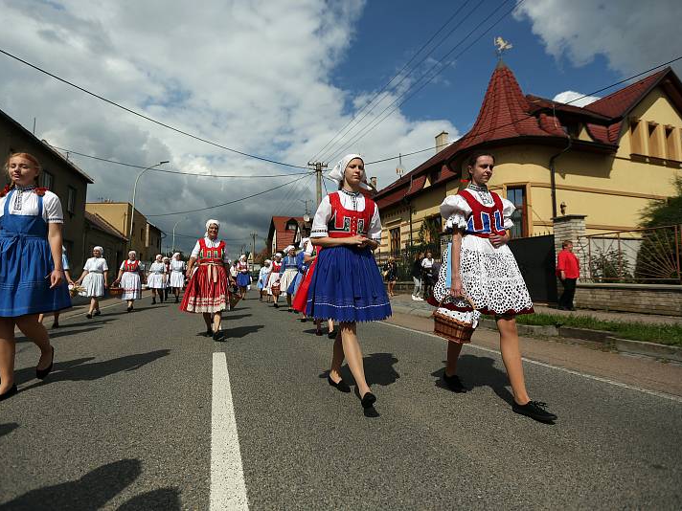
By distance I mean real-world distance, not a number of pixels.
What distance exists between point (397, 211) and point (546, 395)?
918 inches

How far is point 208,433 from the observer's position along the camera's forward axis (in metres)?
2.47

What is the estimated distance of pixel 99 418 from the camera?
2735 millimetres

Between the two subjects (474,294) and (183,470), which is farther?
(474,294)

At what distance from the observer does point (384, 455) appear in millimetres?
2245

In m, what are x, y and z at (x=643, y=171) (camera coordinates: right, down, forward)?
(14.39, -3.99, 19.17)

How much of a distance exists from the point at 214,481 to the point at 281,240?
57.0 metres

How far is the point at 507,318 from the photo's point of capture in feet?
10.3

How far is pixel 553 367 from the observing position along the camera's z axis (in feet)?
15.1

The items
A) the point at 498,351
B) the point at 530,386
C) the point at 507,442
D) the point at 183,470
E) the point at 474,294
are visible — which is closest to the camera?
the point at 183,470

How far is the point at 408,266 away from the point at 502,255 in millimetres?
17351

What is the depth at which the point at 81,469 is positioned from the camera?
6.59ft

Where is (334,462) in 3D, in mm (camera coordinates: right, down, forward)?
(-34, 1114, 2133)

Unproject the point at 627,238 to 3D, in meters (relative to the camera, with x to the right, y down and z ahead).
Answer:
(7.52, -0.44, 10.55)

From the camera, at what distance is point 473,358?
5.10 m

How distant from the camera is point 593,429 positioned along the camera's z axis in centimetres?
269

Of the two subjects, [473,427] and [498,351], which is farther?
[498,351]

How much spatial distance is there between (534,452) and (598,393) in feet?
5.45

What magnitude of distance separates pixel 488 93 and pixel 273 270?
13.4 meters

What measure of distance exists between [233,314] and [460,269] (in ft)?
29.7

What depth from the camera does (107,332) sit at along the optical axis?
7398 mm

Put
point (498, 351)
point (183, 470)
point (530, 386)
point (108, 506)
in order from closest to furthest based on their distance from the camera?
point (108, 506) < point (183, 470) < point (530, 386) < point (498, 351)

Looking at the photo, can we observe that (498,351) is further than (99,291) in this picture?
No
